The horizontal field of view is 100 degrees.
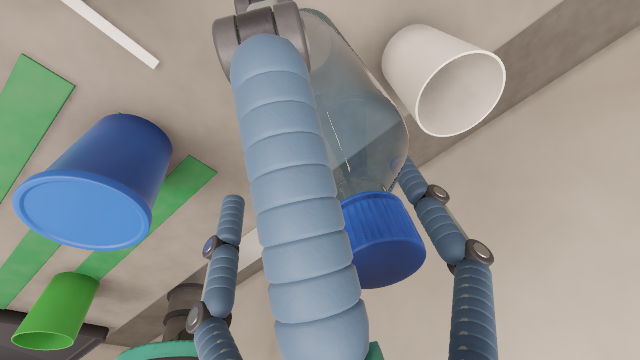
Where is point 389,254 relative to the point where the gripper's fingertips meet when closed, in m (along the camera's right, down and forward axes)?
(0.032, 0.049, -0.087)

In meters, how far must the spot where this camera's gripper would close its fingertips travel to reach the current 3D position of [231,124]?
0.19

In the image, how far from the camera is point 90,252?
44.8cm

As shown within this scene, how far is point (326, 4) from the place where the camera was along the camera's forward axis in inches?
10.31

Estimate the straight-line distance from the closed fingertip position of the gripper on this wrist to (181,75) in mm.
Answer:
197

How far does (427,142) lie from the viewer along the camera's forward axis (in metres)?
1.40

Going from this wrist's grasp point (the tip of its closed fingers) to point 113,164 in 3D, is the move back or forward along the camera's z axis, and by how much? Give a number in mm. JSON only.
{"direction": "forward", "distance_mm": 69}

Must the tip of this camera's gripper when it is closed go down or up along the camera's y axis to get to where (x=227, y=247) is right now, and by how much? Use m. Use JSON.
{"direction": "down", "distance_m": 0.065}

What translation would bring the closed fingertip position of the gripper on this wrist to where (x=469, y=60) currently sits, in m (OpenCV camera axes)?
(0.152, -0.089, 0.082)

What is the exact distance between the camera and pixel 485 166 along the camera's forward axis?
126.3 cm

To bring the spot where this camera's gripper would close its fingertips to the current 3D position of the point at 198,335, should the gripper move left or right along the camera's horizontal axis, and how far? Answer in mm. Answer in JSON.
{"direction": "left", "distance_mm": 48}

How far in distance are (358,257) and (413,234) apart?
1.9cm

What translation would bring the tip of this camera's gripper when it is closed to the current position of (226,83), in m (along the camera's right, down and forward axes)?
(-0.094, -0.082, 0.124)

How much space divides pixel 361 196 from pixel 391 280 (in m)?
0.03

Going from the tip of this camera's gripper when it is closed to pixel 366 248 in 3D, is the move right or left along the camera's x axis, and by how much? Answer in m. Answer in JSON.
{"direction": "right", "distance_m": 0.024}

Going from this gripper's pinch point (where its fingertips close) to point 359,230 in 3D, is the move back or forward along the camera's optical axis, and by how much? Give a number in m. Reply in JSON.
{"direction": "back", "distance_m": 0.088}

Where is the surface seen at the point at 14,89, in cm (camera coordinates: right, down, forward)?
(-30.6, -9.1, 27.0)

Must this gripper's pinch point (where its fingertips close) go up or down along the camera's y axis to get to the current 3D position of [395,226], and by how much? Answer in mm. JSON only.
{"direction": "down", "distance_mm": 40}

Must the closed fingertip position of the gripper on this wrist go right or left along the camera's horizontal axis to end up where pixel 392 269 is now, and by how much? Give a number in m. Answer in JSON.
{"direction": "right", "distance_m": 0.035}

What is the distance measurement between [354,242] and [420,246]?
0.02 metres
